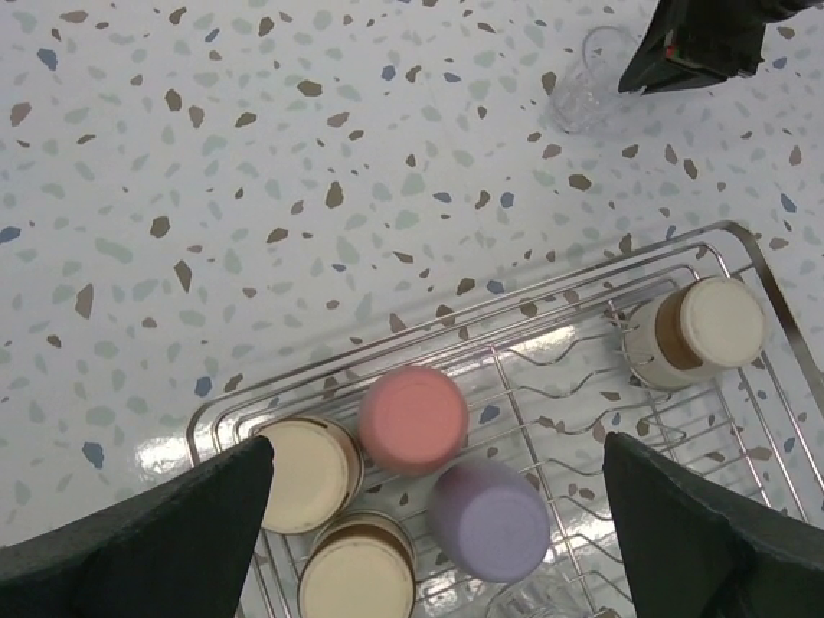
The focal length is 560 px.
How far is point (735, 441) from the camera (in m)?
0.486
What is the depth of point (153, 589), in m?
0.090
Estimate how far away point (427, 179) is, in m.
0.488
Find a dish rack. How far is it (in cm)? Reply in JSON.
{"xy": [533, 356], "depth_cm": 47.3}
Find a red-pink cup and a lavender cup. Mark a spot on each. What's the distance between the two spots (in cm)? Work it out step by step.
Red-pink cup: at (414, 409), depth ≈ 31.6 cm
Lavender cup: at (487, 515), depth ≈ 31.1 cm
Offset across the image ≈ 7.1 cm
Depth offset = 31.6 - 31.1 = 0.5 cm
Total distance = √(offset across the image² + depth offset²) = √(7.1² + 0.5²) = 7.1 cm
